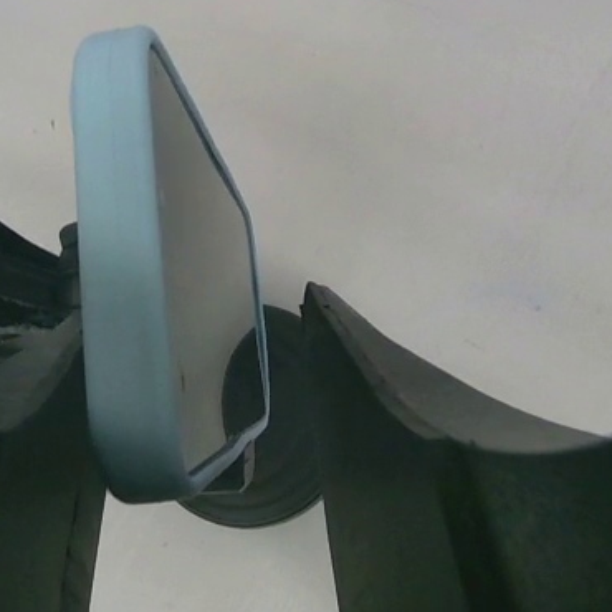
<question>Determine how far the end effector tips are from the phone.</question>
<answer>~4.9 cm.</answer>
